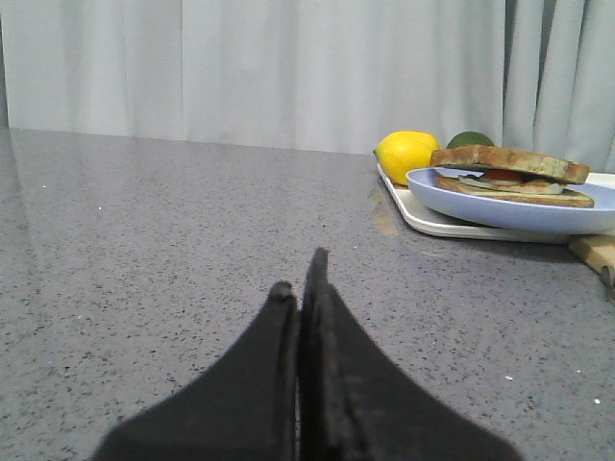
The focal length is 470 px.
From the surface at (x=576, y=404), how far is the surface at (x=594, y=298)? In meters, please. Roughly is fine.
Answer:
roughly 0.14 m
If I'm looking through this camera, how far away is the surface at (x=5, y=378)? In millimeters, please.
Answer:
roughly 235 mm
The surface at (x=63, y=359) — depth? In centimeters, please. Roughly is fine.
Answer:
roughly 25 cm
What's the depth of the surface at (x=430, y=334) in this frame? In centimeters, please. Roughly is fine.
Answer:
roughly 30 cm
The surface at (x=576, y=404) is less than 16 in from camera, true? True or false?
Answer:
true
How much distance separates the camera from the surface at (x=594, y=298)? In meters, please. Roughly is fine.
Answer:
roughly 0.36 m
